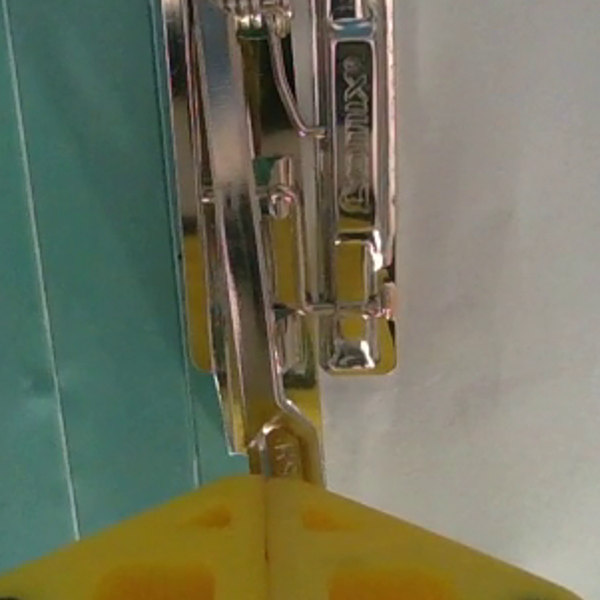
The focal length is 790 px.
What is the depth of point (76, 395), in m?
0.117
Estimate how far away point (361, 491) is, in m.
0.119
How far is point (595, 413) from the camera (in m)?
0.115
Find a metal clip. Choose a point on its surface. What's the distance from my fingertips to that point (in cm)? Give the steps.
Where the fingertips would meet: at (272, 517), depth: about 9.4 cm
Metal clip: at (286, 192), depth: about 9.7 cm
Forward = object depth - fingertip depth = 9.7 - 9.4 = 0.3 cm
Right of the fingertips: about 0.2 cm
Down from the fingertips: about -3.9 cm
Straight-line distance = sqrt(forward^2 + right^2 + down^2) = sqrt(0.3^2 + 0.2^2 + (-3.9)^2) = 3.9 cm
